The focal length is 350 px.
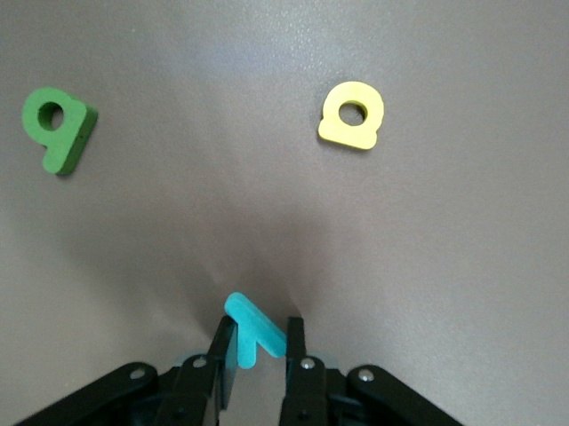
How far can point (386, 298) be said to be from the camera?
156 mm

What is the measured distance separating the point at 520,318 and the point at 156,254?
0.17 m

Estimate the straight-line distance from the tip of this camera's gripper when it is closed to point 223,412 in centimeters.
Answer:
4.0

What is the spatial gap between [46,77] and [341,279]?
0.15 meters

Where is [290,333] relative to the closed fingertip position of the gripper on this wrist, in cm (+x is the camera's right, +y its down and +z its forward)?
(1.2, -1.1, -2.2)

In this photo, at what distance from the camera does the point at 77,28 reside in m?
0.14

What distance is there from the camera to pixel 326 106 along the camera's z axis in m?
0.14

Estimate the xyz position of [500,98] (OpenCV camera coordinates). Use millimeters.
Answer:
(91, -50, 146)

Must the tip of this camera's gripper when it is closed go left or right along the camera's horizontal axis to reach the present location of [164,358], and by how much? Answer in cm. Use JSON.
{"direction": "left", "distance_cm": 4.6}

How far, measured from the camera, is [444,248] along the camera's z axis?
0.15m

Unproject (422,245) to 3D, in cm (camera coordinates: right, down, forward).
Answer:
(6.1, 1.4, 15.3)

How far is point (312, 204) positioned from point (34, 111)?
0.12 m

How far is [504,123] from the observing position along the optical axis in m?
0.15

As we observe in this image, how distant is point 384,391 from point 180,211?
10.5 centimetres

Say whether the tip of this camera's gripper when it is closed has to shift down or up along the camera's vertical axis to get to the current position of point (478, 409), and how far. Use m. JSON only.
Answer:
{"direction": "down", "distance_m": 0.034}

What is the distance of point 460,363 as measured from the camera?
16.0 cm

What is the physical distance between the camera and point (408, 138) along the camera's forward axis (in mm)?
148

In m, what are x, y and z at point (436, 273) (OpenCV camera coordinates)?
(0.068, 0.027, 0.155)

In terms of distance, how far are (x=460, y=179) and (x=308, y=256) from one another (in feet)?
0.24

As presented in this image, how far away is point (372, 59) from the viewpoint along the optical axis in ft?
0.47

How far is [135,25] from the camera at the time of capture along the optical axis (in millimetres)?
142

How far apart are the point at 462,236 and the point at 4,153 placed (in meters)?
0.20
